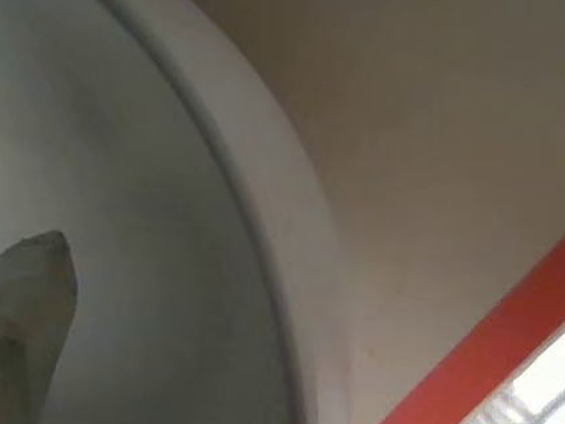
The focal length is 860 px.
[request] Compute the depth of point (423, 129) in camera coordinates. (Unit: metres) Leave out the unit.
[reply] 0.145
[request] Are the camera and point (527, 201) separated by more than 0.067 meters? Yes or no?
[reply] Yes
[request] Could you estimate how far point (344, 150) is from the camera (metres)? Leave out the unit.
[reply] 0.151
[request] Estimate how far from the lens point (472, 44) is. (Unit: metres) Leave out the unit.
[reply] 0.141
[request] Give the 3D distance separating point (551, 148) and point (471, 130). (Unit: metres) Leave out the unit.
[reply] 0.013
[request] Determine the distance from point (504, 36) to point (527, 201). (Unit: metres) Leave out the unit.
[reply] 0.026
